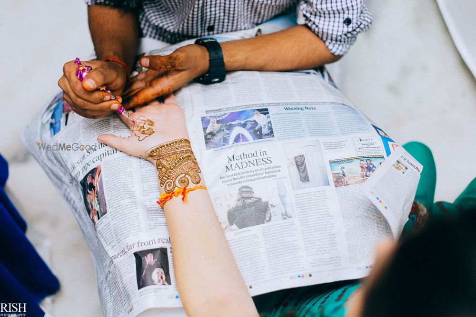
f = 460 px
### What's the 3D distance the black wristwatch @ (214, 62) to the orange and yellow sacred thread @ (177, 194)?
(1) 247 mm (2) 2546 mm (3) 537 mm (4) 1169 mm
(1)

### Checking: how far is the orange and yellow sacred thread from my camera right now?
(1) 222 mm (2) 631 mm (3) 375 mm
(2)

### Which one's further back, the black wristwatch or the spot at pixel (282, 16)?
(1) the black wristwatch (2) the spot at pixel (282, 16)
(2)

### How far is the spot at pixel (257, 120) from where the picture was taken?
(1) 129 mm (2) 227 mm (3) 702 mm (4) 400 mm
(3)

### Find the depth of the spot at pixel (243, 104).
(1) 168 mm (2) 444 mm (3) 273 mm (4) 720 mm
(4)

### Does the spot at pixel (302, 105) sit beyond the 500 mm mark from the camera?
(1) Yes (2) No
(1)

